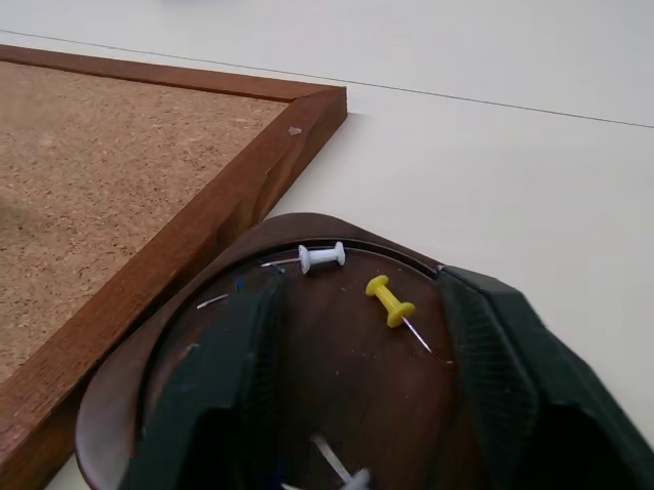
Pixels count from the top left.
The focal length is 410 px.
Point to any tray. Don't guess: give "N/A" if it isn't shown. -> (121, 384)
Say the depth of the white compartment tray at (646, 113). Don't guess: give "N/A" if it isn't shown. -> N/A
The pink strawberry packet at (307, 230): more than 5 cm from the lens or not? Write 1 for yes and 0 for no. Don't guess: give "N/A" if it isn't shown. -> N/A
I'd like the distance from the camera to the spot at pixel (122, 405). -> about 7.9 cm
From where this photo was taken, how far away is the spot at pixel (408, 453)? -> about 7.7 cm
